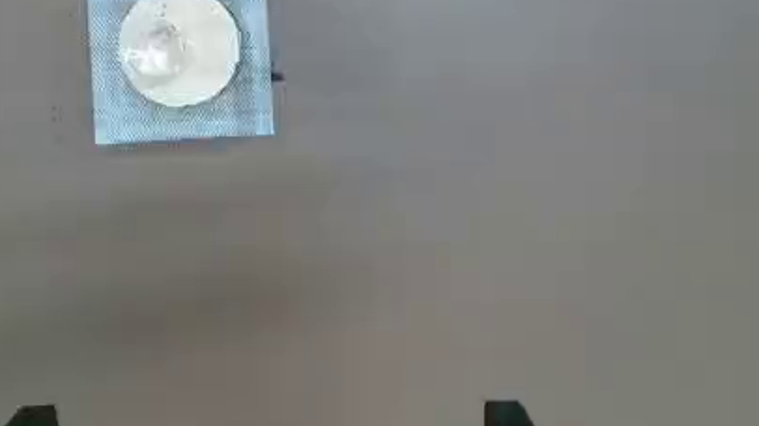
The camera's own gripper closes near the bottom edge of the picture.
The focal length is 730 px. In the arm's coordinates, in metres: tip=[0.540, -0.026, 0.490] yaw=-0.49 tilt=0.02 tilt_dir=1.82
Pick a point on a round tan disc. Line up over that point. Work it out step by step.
Round tan disc: at (176, 51)
Where the gripper would land: (319, 161)
Offset right in the picture ≈ -0.094 m
Offset up in the picture ≈ 0.091 m
Picture right, in the arm's axes = (cos(yaw), sin(yaw)) = (cos(-0.49), sin(-0.49)) = (0.882, -0.471)
Picture up, in the arm's axes = (-sin(yaw), cos(yaw)) = (0.471, 0.882)
Move = offset right × picture right + offset up × picture up = -0.094 × (0.882, -0.471) + 0.091 × (0.471, 0.882) = (-0.040, 0.125) m
Goal = tip + move = (0.540, -0.026) + (-0.040, 0.125) = (0.500, 0.099) m
Length of the move = √((-0.040)² + 0.125²) = 0.131 m
Already lined up (within 0.02 m)? 0.131 ≥ 0.02, so no
